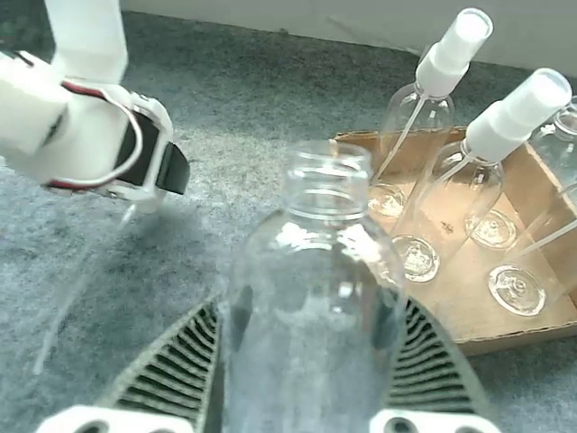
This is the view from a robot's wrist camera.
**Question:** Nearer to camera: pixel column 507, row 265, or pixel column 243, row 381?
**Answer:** Pixel column 243, row 381 is closer.

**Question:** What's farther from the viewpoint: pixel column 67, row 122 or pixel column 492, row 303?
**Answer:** Pixel column 492, row 303 is more distant.

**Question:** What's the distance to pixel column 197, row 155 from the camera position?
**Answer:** Roughly 314 mm from the viewpoint.

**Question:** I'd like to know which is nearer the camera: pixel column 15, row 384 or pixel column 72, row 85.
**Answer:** Pixel column 72, row 85 is the nearer one.

